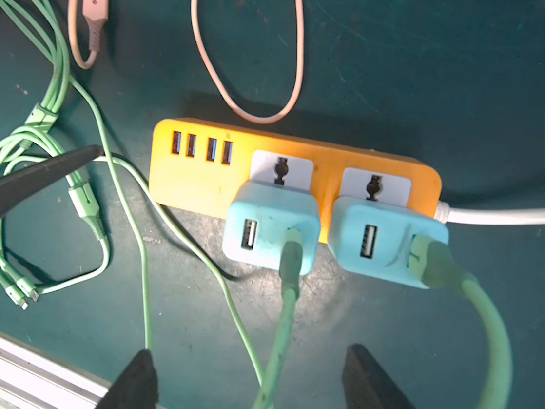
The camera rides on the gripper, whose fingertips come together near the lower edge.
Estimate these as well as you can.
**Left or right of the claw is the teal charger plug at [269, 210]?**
The answer is right.

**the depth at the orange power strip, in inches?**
I'd say 7 inches.

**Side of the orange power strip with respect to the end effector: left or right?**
Should be left.

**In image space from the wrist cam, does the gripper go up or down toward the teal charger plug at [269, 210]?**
Needs to go up.

